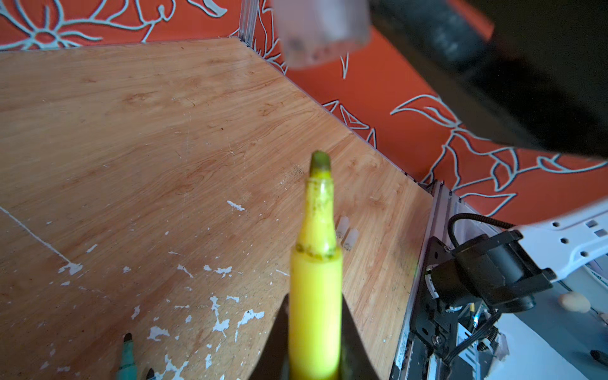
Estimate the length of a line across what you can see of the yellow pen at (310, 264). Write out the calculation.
True size ≈ 1.4 cm
Edges: (290, 264), (342, 266)
Apparent size = sqrt((342 - 290)^2 + (266 - 264)^2) = 52 px
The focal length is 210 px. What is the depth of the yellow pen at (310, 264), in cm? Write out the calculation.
Depth = focal length * true size / apparent size = 210 * 1.4 / 52 = 5.7 cm
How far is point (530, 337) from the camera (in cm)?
38.7
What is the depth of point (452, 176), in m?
0.579
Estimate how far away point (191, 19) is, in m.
0.547
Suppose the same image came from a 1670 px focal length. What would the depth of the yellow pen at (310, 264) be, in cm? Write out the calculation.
Depth = focal length * true size / apparent size = 1670 * 1.4 / 52 = 45.0 cm
